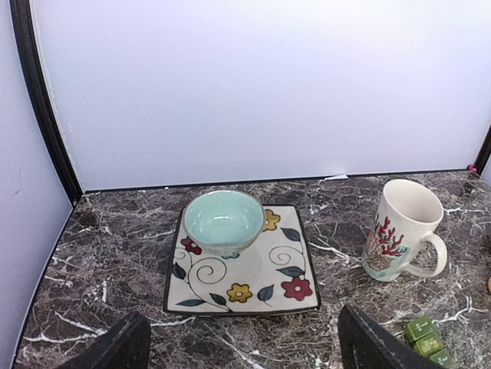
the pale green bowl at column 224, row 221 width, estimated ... 11.5 cm
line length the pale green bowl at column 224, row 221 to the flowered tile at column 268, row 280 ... 11.4 cm
